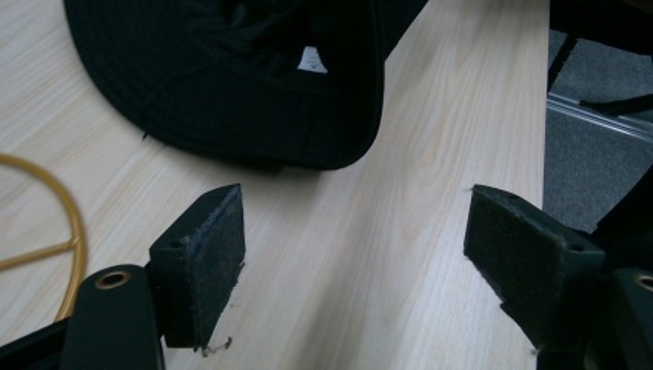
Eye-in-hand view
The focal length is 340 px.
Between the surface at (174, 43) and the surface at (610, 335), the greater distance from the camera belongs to the surface at (174, 43).
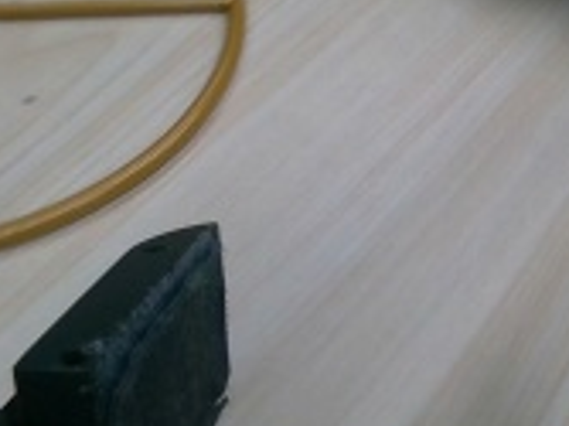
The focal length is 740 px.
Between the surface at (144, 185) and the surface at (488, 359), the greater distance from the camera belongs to the surface at (144, 185).
